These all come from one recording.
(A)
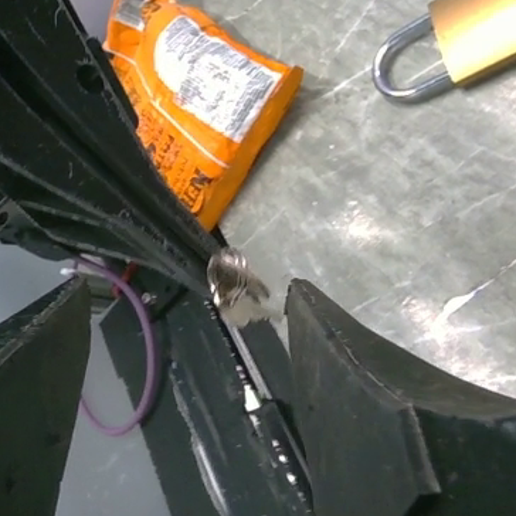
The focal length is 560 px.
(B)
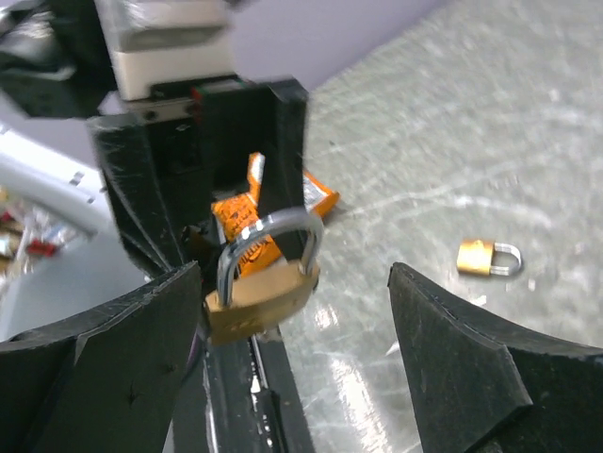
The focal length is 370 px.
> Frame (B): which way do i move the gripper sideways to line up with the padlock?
right
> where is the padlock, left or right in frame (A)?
right
